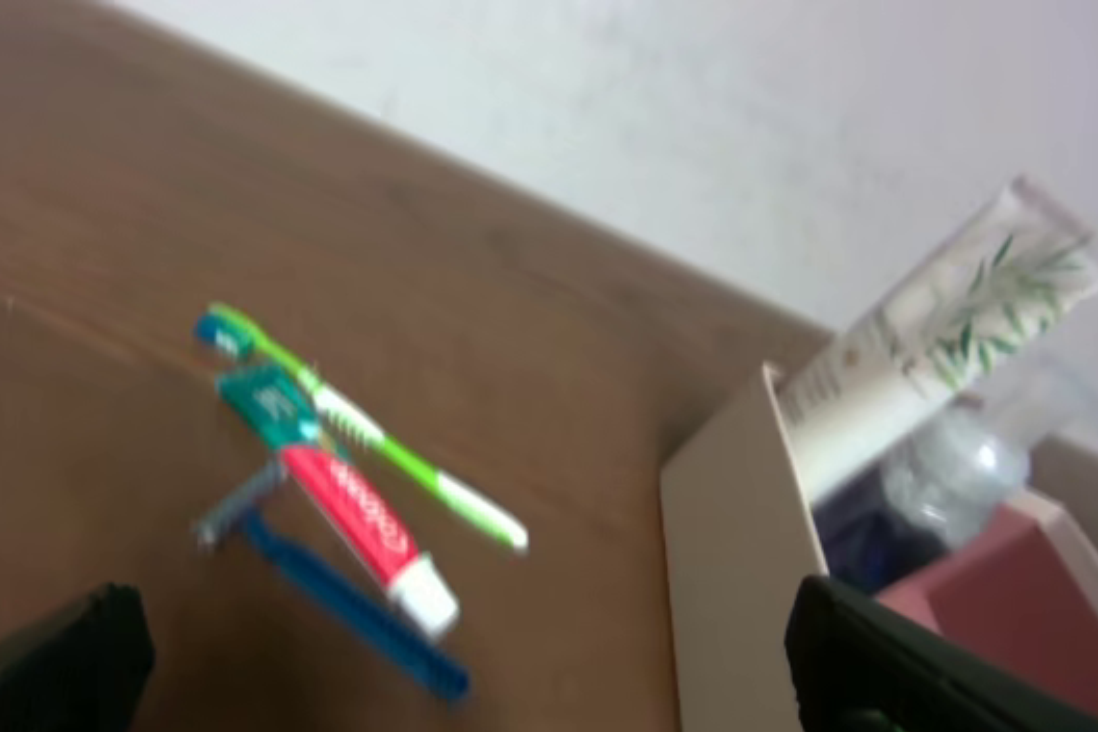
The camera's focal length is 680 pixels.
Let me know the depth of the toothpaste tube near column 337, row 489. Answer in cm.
27.1 cm
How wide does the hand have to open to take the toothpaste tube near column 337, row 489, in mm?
20 mm
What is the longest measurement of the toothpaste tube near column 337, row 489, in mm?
93 mm
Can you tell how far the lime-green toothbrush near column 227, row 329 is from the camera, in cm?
32.4 cm
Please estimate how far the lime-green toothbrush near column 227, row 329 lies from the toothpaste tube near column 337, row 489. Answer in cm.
10.6 cm
